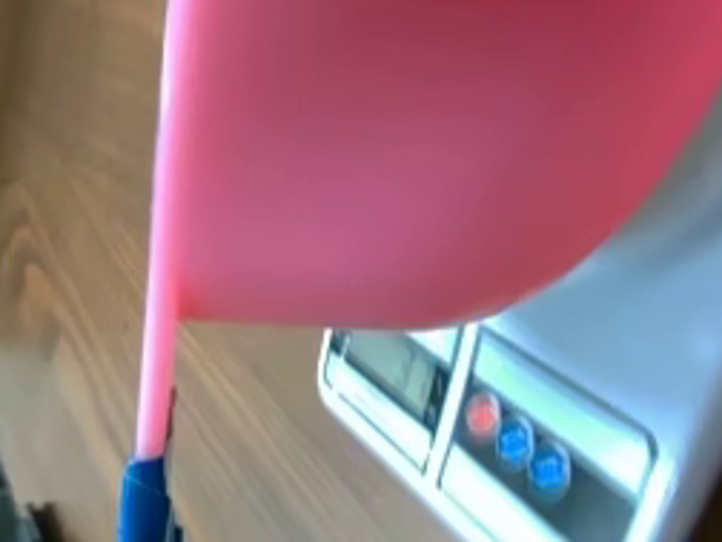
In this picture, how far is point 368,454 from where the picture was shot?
0.355 meters

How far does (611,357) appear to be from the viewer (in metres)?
0.245

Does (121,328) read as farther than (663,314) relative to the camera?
Yes

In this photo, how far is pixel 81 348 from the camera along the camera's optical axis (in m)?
0.642

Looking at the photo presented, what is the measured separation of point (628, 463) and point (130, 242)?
1.323 feet

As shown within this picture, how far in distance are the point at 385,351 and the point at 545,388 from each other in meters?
0.072

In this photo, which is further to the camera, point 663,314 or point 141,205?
point 141,205

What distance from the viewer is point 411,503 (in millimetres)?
333

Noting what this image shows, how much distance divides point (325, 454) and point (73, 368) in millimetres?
333

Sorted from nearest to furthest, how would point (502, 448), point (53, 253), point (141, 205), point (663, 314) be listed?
point (663, 314)
point (502, 448)
point (141, 205)
point (53, 253)

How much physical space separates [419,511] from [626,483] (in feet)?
0.339

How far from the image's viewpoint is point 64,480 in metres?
0.648

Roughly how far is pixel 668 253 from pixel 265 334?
0.230 metres

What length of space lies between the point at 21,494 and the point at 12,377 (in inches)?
4.33

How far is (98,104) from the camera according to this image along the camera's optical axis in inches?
25.97

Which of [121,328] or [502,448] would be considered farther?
[121,328]

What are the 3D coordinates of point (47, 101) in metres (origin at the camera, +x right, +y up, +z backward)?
(-0.269, 0.148, -0.774)

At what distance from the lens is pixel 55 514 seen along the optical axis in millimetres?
653

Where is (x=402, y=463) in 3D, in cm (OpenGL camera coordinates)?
(1.2, -6.3, -31.2)

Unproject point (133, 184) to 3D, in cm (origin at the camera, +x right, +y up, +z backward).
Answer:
(-14.5, 5.5, -58.2)

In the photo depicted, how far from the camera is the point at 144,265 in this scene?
554 mm

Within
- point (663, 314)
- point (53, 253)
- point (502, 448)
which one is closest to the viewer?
point (663, 314)

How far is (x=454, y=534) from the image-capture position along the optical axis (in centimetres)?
31.4
